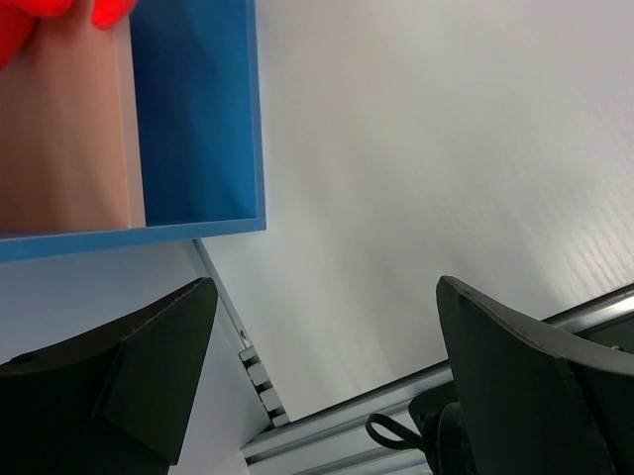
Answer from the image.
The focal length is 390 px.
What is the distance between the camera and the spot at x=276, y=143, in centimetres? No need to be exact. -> The spot at x=276, y=143 has a depth from the camera of 35 cm.
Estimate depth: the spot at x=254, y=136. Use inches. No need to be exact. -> The z-distance from the camera to the spot at x=254, y=136 is 14 in.
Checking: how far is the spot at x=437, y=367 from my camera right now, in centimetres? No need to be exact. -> From where the picture was taken, the spot at x=437, y=367 is about 30 cm away.
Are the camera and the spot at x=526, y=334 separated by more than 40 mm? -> Yes
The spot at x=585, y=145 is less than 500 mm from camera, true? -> Yes
